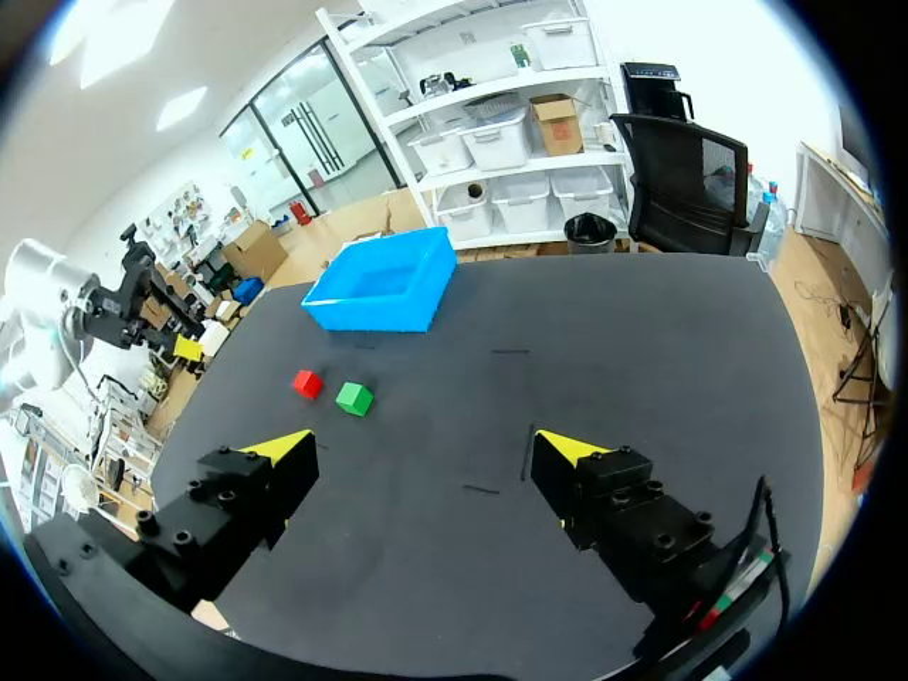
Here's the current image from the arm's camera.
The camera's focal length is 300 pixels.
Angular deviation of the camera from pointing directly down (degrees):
45
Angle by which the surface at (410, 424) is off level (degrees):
0
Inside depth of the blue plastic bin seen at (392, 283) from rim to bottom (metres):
0.070
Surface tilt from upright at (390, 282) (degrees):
87
